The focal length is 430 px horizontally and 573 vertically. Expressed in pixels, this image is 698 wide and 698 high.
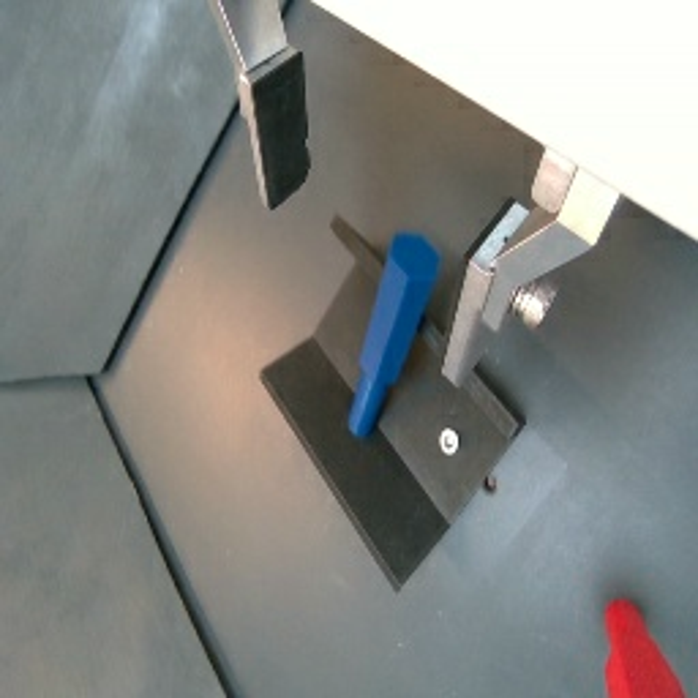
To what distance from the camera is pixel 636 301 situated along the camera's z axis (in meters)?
0.20

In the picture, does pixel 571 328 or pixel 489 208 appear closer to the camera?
pixel 571 328

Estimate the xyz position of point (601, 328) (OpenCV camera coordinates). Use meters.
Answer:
(0.129, -0.007, 0.210)

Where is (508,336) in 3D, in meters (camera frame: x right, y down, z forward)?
(0.090, -0.005, 0.229)

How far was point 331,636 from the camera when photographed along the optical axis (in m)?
0.26

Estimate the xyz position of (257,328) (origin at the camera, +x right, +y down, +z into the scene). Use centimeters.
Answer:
(-6.0, -1.1, 30.6)

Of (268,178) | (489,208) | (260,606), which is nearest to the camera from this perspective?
(268,178)

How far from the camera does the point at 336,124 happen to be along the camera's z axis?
0.945 feet

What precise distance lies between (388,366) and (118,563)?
24.8cm

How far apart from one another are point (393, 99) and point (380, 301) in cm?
13.6

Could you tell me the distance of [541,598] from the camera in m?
0.21

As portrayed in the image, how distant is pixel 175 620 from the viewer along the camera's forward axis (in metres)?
0.30

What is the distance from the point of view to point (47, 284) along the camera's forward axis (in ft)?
1.13

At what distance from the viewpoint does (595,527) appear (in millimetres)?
204

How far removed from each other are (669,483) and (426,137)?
186 mm

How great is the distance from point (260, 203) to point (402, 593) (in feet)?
0.72

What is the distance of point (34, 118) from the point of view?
0.31 meters

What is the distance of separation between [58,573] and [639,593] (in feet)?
1.19

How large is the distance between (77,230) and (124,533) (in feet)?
0.60

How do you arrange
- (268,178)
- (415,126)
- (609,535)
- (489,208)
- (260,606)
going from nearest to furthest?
(268,178), (609,535), (489,208), (415,126), (260,606)

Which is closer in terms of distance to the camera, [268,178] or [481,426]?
[268,178]

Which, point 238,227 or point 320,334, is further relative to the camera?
point 238,227

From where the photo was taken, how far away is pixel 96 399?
15.12 inches
